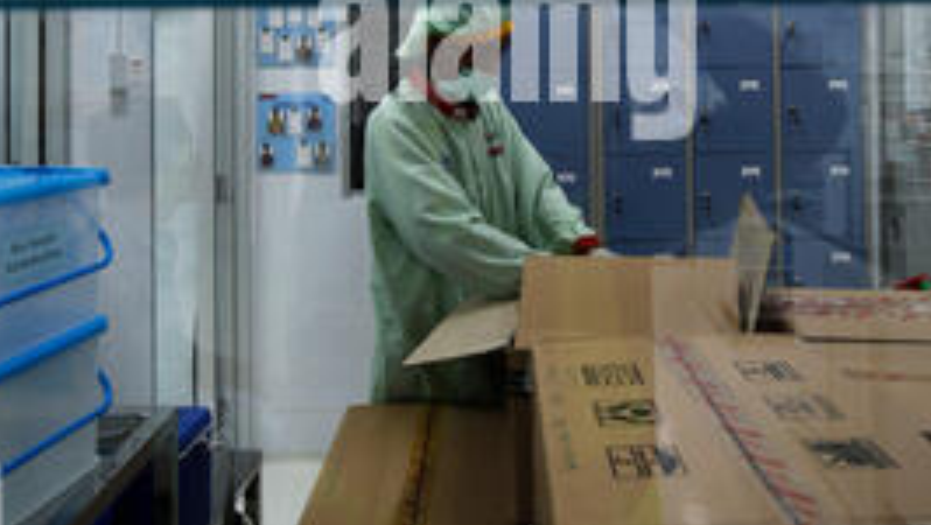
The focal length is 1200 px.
Operator: Can you tell how far the worker in green lab coat seen at (x=453, y=201) is from the camera, in feet? Format: JSON
Robot: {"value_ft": 9}
Operator: Range to point (x=862, y=523), in feet? Format: JSON
Robot: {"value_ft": 5}
Operator: Can you tell if point (x=796, y=194) is more than 3 feet away from the camera? Format: JSON
Robot: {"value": true}
Operator: Let me know whether point (x=876, y=120) is farther from the camera than 3 feet. Format: JSON
Robot: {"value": true}
Operator: How far is it from point (x=862, y=523) over to the worker in green lab coat seen at (x=453, y=201), in feet? Format: JSON
Robot: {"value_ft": 4}
Operator: does the camera sit more than 3.7 feet from point (x=386, y=159)
Format: JSON
Robot: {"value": true}
Operator: For the log: distance between point (x=876, y=120) and point (x=386, y=159), in feet? Format: JSON
Robot: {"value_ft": 3}
